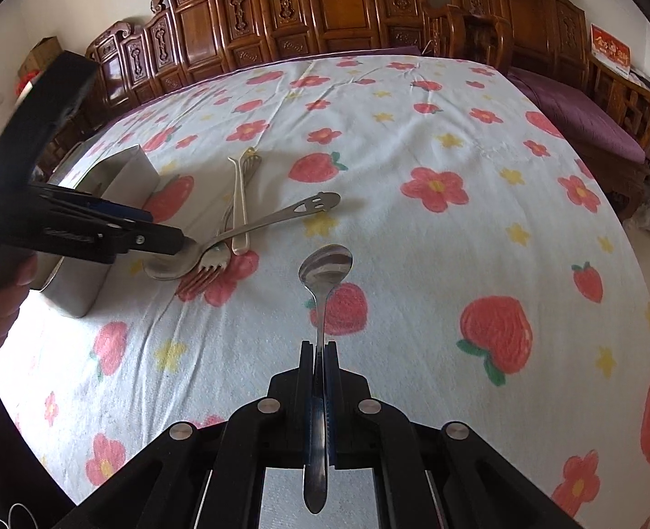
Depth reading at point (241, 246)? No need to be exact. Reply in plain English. By my estimate, point (241, 246) is 199 mm from the camera.
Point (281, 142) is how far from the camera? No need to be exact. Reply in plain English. The z-distance from the camera to point (281, 142) is 285 mm.
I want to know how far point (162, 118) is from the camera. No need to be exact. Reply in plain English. The estimated depth of point (162, 118) from the camera is 476 mm.
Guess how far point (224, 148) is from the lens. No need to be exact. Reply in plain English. The scene depth at point (224, 148) is 306 mm.
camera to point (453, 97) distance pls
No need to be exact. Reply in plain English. Along the camera's viewing axis, point (453, 97) is 315 mm out.
